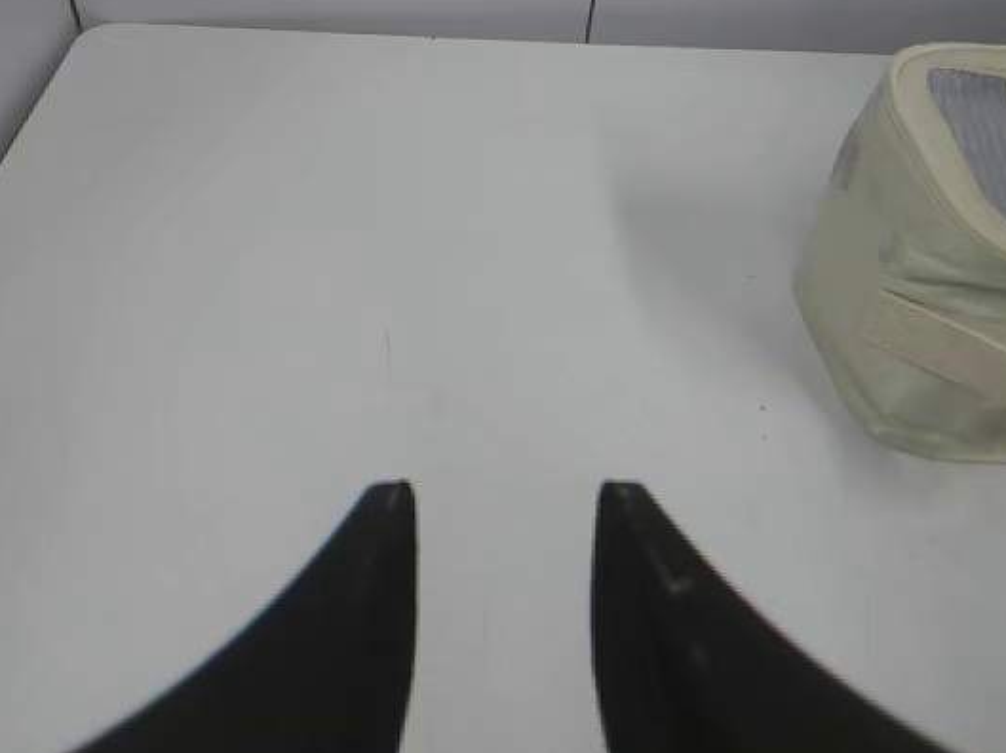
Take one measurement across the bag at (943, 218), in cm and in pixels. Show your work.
True size: about 19.4 cm
Opposite edges: (943, 44), (943, 461)
Apparent size = 461 - 44 = 417 px
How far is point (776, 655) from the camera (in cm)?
8.0
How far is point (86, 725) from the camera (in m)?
0.346
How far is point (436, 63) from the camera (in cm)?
68.8
